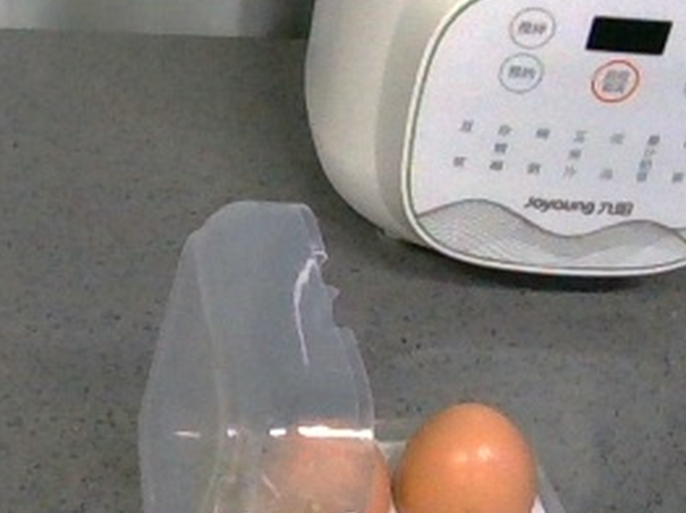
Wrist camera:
Measure how far pixel (302, 485) and pixel (645, 448) are from each other.
A. 0.061 metres
B. 0.242 metres
C. 0.122 metres
D. 0.031 metres
Answer: B.
For this photo, is pixel (265, 197) or pixel (302, 485) closer to the camera?
A. pixel (265, 197)
B. pixel (302, 485)
Answer: B.
ok so pixel (522, 299) and pixel (645, 448), which one is further away from the camera in this shot
A. pixel (645, 448)
B. pixel (522, 299)
Answer: B.
Guess how far pixel (430, 103) is from the lens.
A. 0.421 metres
B. 0.244 metres
Answer: A.
Depth estimate for pixel (412, 446), please.
A. 0.338 metres
B. 0.183 metres
Answer: A.
Tell me how far into the scene pixel (14, 58) sits, measured from the camera.
A. 1.409 metres
B. 0.951 metres
C. 0.642 metres
D. 2.087 metres
Answer: C.
